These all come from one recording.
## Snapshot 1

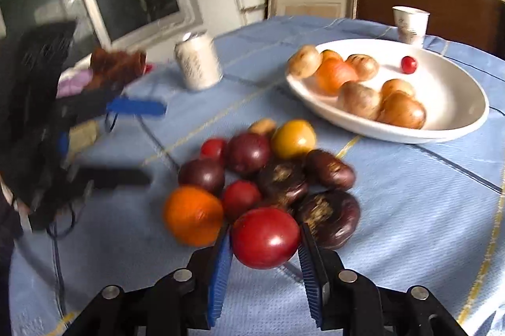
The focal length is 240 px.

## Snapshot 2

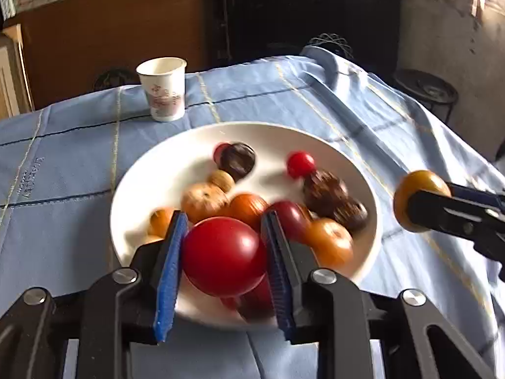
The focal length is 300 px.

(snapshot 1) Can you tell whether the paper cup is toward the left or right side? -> right
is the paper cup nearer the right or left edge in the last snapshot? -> left
